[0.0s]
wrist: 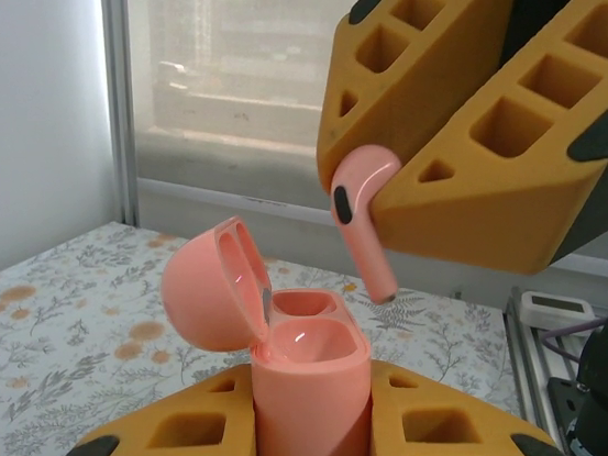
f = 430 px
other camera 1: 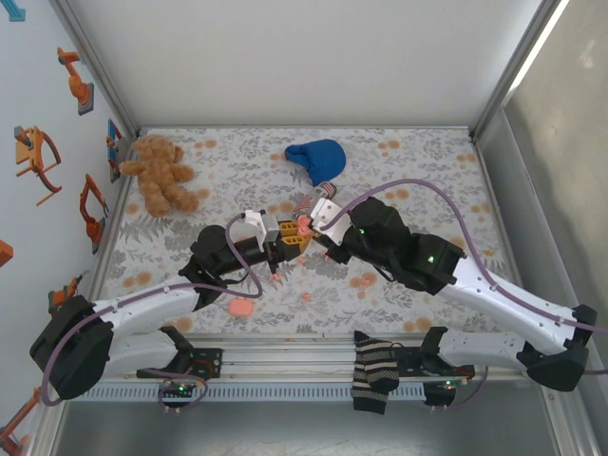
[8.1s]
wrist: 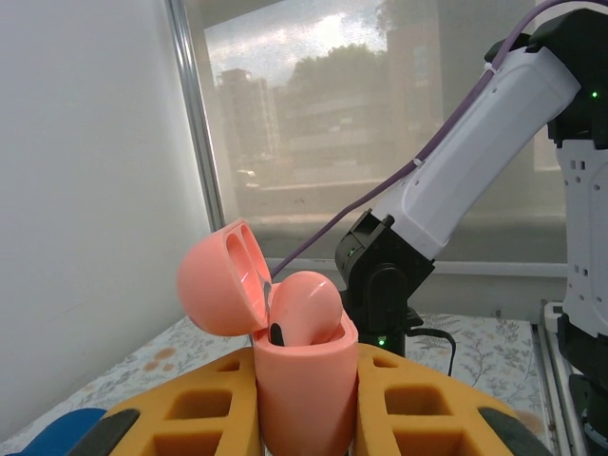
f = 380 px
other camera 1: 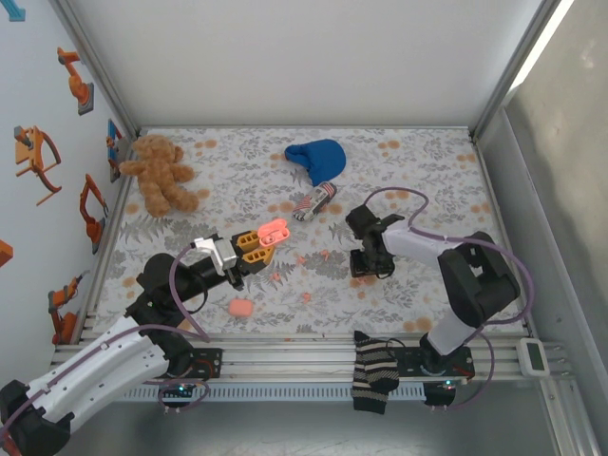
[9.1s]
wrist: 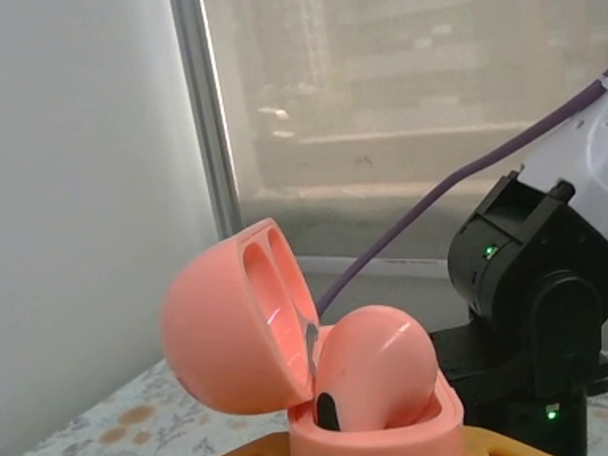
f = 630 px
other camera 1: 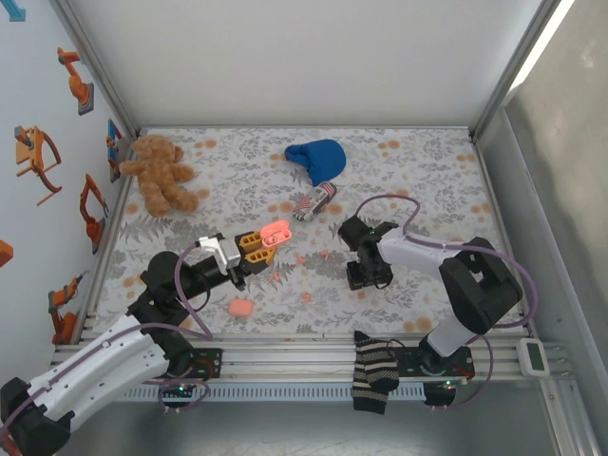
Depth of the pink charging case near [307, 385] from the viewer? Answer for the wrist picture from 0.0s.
Roughly 2.6 inches from the viewpoint.
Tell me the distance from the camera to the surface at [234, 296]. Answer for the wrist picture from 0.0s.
That's 2.7 inches.
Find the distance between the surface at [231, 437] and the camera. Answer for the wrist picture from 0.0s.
Maybe 2.6 inches.
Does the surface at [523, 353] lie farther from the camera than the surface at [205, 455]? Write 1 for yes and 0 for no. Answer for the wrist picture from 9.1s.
0
